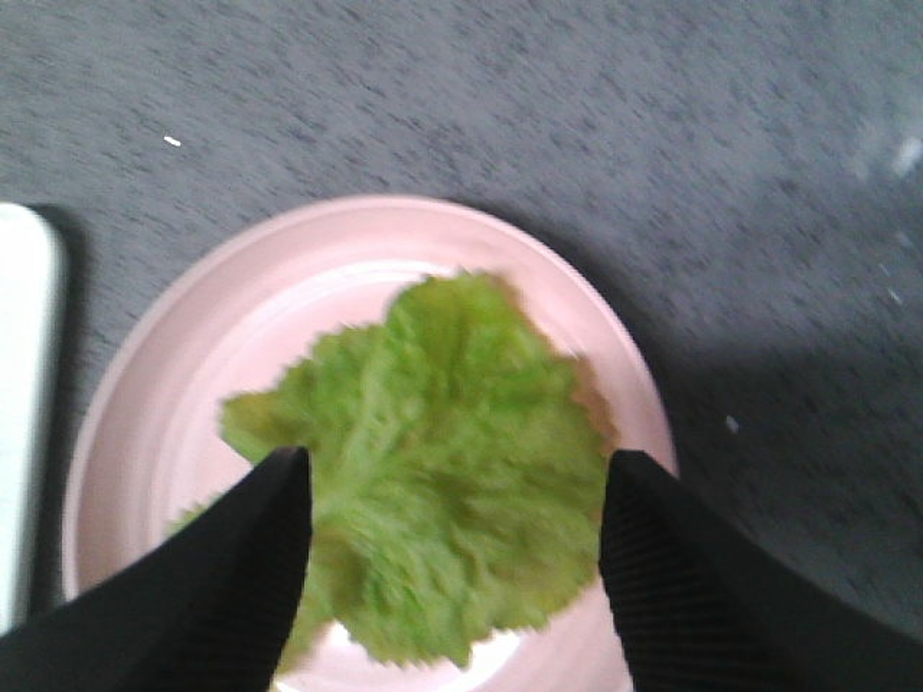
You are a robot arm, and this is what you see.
Q1. Is the pink plate less than 30 centimeters away from the gripper tips or not? Return a boolean.
A1. True

